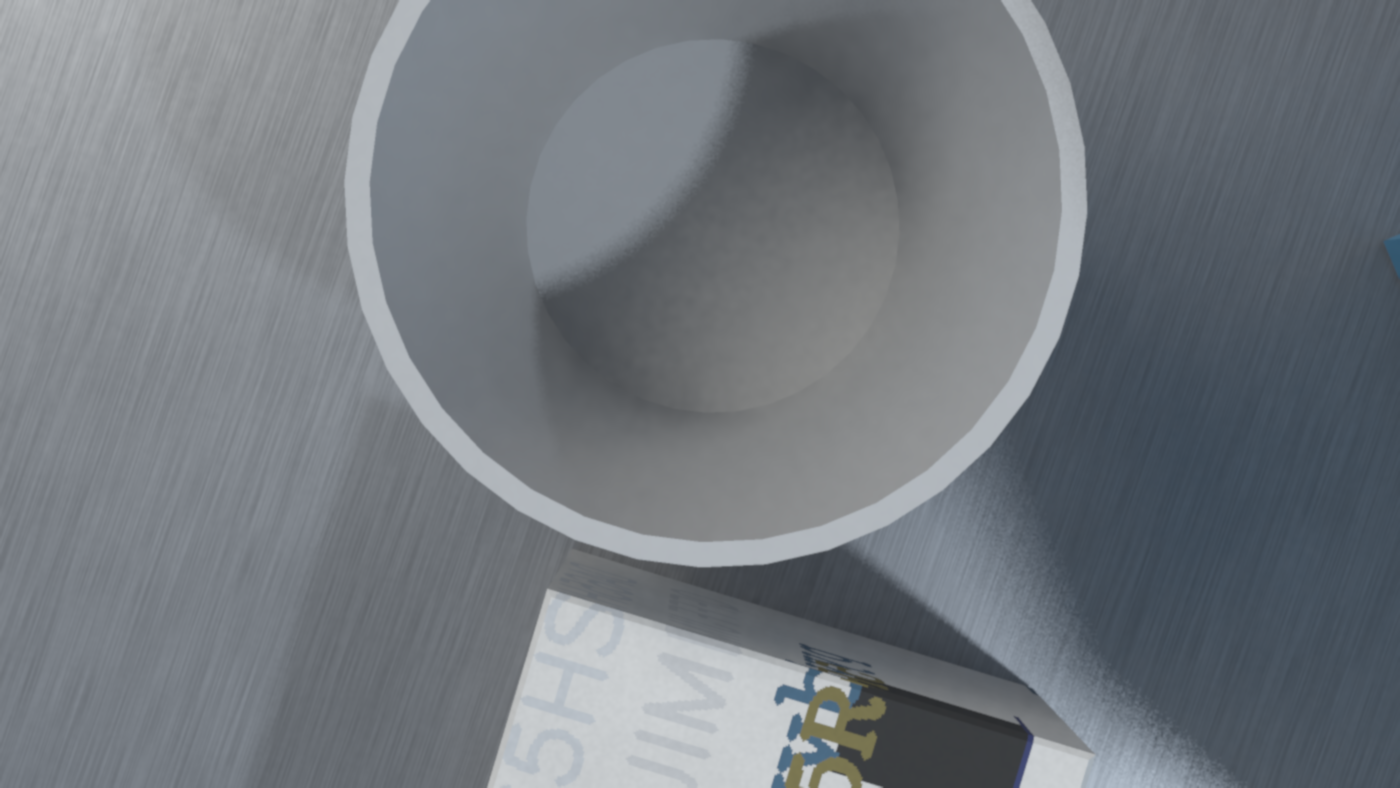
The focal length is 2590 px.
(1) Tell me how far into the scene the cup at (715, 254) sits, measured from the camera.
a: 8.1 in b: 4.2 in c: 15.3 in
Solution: c
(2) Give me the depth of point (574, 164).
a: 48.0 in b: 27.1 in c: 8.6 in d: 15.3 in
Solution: d
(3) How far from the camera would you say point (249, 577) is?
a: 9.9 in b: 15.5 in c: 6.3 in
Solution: b
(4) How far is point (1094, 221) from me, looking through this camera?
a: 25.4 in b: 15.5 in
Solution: b
